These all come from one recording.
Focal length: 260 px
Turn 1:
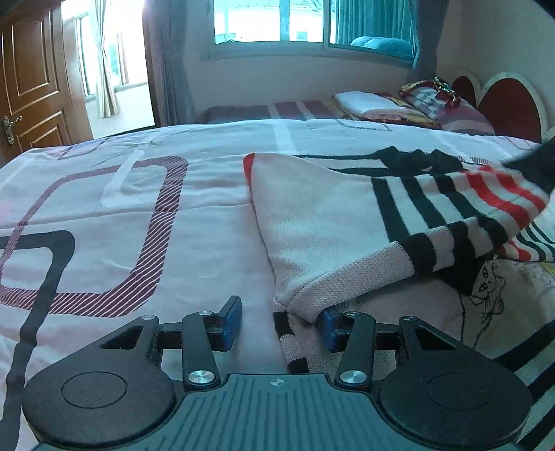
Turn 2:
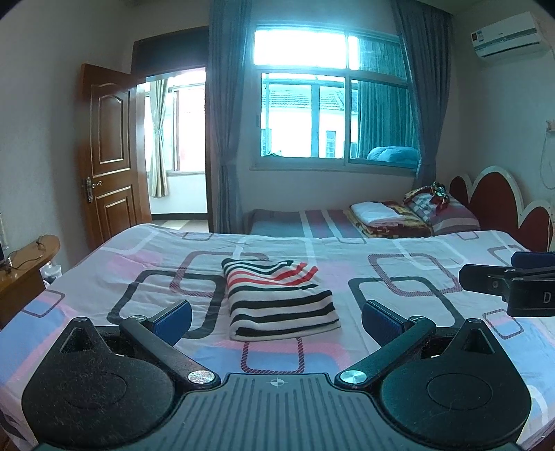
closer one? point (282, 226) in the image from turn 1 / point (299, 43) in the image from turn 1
Point (282, 226) in the image from turn 1.
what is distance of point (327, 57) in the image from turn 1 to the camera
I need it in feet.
~4.9 ft.
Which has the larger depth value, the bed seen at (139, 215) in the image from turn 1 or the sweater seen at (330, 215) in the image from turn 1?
The bed.
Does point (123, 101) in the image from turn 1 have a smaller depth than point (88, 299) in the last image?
No.
